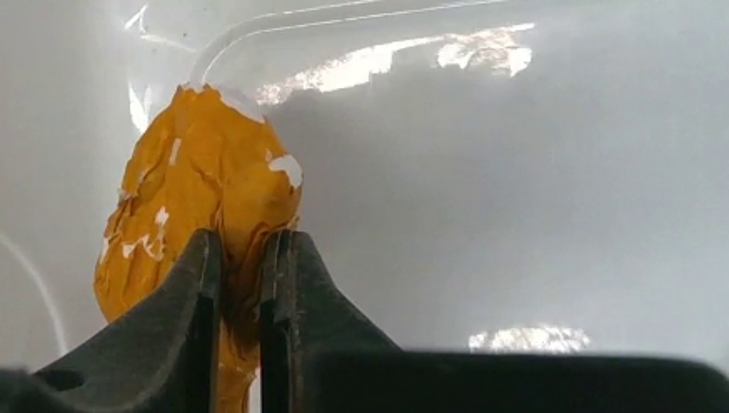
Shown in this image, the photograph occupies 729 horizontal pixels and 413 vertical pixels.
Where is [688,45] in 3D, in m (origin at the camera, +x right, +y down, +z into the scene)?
(0.097, -0.049, 0.225)

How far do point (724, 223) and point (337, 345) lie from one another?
18.5cm

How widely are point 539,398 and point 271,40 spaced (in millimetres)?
212

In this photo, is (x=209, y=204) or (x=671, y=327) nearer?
(x=209, y=204)

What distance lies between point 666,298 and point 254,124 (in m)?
0.154

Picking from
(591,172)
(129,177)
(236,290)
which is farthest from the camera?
(591,172)

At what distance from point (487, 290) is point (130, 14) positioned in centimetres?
14.9

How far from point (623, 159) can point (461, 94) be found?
0.053 m

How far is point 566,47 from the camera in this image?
0.747ft

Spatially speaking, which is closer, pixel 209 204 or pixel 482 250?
pixel 209 204

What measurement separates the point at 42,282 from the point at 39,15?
0.080 meters

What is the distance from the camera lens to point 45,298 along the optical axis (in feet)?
0.681

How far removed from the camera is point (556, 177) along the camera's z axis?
234mm

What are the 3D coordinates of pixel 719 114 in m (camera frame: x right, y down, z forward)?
(0.107, -0.028, 0.228)

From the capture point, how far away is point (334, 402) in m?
0.040

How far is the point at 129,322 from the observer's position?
0.092 m

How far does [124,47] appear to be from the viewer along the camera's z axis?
0.772 feet

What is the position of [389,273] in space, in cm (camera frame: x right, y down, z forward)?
(0.8, 2.2, 24.2)

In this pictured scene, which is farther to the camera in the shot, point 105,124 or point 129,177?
point 105,124

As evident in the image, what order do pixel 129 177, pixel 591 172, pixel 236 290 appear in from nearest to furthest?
pixel 236 290
pixel 129 177
pixel 591 172

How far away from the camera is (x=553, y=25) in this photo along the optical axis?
0.227 m

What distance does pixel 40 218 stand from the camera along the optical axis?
0.206 m

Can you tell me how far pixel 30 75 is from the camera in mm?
201
